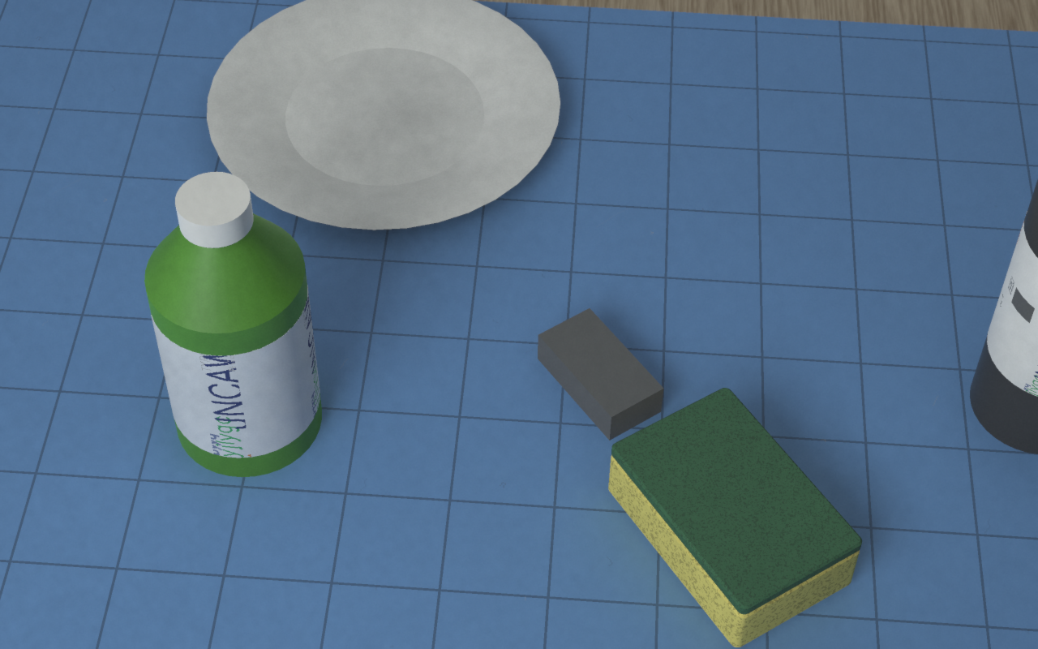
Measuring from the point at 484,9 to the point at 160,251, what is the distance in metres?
0.316

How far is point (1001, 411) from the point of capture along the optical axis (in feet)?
2.732

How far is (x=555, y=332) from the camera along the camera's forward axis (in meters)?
0.861

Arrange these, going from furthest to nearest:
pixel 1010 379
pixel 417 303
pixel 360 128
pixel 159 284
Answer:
pixel 360 128
pixel 417 303
pixel 1010 379
pixel 159 284

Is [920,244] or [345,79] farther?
[345,79]

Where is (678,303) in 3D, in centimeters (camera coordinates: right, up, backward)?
(7.8, 1.0, -89.6)

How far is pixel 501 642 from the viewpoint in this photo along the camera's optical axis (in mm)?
775

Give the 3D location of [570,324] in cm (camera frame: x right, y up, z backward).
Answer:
(2.4, 0.0, -86.3)

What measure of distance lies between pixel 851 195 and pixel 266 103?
30.9cm

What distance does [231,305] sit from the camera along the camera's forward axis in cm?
74.7

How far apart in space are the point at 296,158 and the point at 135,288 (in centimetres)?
11.1

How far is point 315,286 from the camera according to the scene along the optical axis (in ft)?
2.954

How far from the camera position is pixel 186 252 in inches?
29.33

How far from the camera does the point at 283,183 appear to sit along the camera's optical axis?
929mm

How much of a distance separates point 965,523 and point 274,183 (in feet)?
1.233

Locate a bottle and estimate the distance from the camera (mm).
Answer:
(234,332), 750 mm

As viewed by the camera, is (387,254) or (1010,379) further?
(387,254)

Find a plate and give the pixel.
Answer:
(383, 110)

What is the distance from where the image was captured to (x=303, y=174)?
93.8cm
